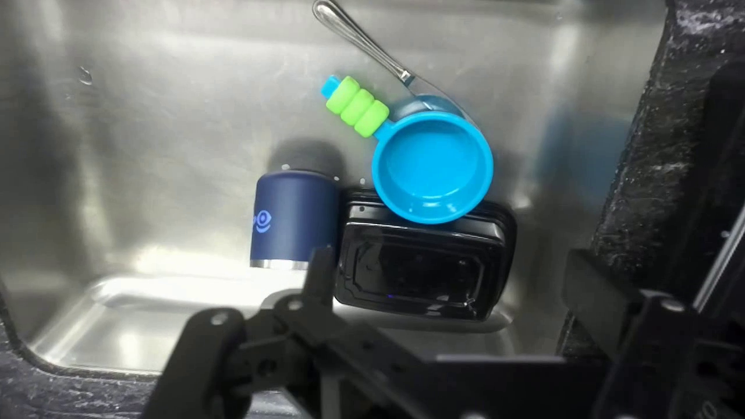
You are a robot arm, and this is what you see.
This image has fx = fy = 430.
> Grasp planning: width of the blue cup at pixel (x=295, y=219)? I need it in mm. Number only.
87
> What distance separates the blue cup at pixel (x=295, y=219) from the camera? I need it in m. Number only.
0.414
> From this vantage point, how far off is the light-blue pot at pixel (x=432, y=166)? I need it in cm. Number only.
46.8
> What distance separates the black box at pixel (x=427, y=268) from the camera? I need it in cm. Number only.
46.3
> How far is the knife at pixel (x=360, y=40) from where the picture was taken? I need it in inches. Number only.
16.0
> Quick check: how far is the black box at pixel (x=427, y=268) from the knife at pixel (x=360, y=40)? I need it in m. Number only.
0.243
